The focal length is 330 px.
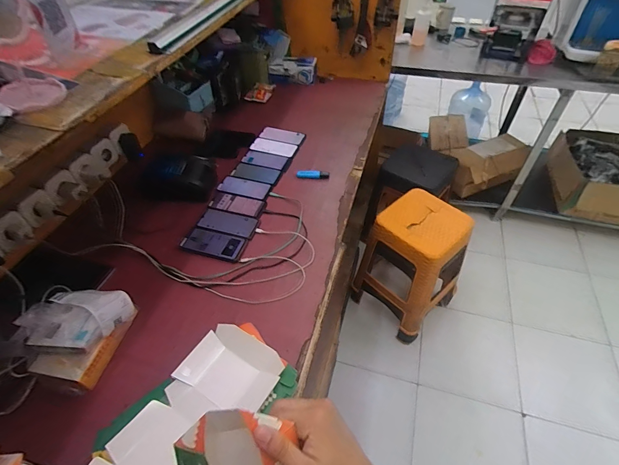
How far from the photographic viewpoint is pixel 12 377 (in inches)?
27.18

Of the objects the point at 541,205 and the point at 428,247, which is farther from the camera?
the point at 541,205

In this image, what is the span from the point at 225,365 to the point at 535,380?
157.3cm

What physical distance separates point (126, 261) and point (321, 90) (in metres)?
1.154

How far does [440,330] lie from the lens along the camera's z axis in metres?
1.634

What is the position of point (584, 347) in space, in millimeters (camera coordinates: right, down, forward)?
(1281, 534, 1545)

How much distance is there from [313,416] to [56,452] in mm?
685

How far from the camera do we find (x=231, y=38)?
1423 millimetres

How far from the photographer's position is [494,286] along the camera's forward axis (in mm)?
1595

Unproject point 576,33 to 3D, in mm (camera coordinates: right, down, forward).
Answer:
(1189, -885, 1477)

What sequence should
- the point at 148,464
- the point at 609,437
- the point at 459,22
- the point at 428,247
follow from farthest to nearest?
the point at 459,22
the point at 609,437
the point at 428,247
the point at 148,464

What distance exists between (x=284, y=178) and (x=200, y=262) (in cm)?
39.8

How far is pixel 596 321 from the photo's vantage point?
5.306 feet

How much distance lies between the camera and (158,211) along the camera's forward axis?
3.384ft

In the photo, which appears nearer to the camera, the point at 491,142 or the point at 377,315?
the point at 377,315

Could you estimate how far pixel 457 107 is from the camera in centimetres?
249.6

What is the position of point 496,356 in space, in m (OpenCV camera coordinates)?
(0.845, 0.557, 1.499)

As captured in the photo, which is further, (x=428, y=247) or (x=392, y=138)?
(x=392, y=138)

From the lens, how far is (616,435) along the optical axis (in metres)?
1.293

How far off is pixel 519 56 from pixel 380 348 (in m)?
1.602

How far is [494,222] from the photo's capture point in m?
1.998

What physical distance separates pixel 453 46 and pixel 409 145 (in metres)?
0.637

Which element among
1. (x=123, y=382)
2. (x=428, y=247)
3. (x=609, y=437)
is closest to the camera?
(x=123, y=382)
